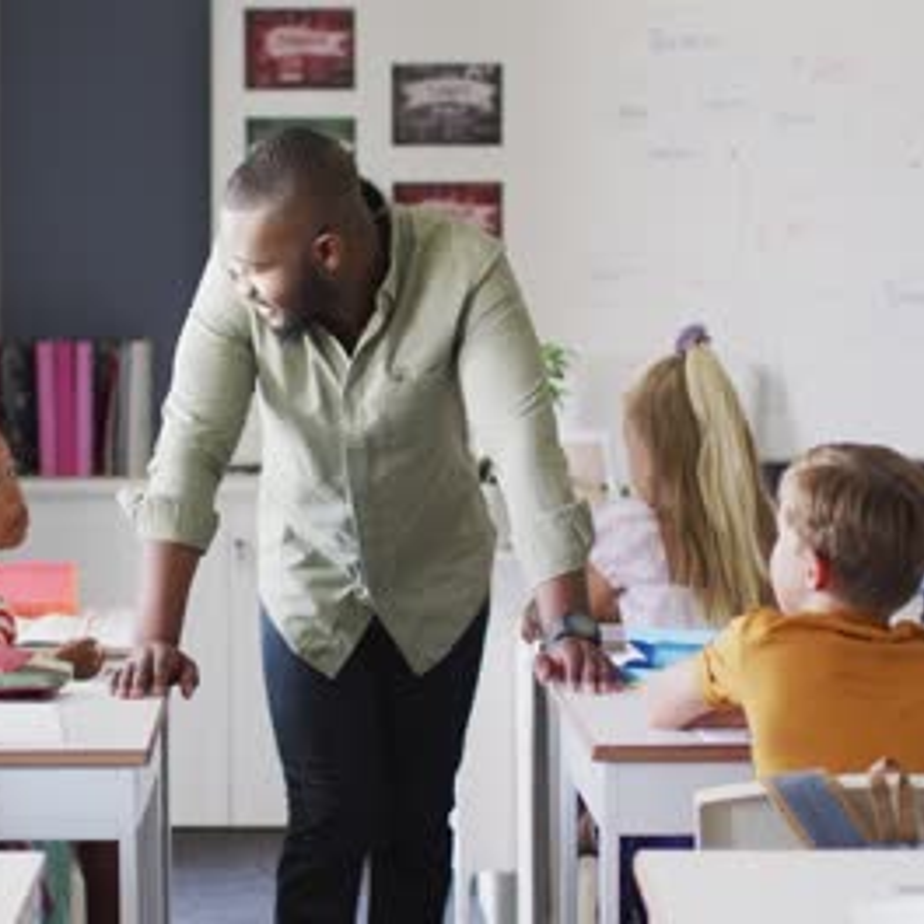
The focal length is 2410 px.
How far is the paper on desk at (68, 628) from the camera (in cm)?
397.3
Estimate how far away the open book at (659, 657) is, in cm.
339.5
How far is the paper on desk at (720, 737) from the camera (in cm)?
291.4
